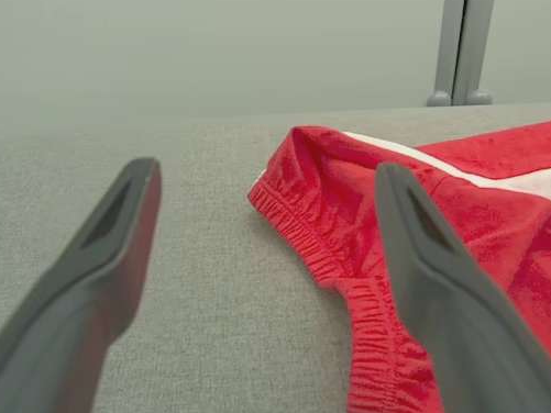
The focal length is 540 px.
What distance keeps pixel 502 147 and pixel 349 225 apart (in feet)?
0.408

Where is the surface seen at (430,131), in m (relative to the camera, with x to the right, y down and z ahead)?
(0.134, -0.066, 0.469)

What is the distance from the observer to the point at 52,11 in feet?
2.534

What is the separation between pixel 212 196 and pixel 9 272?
0.140 meters

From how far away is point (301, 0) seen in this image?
0.794 m

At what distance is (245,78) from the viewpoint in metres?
0.854

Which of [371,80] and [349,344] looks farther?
[371,80]

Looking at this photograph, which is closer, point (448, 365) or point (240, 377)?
point (448, 365)

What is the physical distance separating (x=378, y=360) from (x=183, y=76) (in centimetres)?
70.4

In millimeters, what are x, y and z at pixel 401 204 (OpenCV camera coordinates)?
(22, 0, 97)

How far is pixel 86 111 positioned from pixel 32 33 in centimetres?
14.6

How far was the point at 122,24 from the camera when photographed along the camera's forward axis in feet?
2.599

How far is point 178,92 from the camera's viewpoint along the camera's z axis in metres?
0.860

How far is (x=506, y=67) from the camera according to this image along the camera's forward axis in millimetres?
871

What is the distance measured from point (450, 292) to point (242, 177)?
32.8cm

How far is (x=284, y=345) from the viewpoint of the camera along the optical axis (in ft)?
0.908

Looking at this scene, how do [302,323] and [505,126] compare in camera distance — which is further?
[505,126]

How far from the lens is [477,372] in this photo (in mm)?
72

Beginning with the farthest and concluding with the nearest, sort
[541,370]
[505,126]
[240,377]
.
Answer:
[505,126], [240,377], [541,370]

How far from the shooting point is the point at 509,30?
0.837m

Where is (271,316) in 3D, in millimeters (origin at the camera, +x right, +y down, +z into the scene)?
(-3, 58, 290)

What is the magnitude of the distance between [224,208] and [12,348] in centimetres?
30.4

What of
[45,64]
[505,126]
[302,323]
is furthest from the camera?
[45,64]
